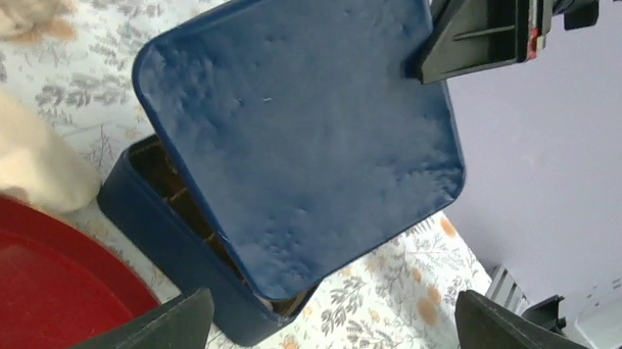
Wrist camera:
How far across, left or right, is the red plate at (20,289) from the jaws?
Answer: Left 20.2cm
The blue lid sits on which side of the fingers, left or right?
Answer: Left
